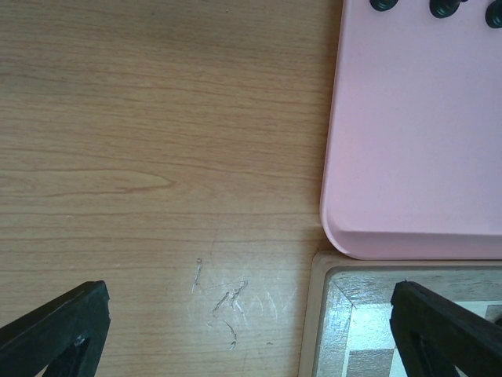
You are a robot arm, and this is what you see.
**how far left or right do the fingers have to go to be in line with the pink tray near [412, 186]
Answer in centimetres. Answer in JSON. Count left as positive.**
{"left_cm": -10.3}

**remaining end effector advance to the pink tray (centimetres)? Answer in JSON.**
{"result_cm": 10.6}

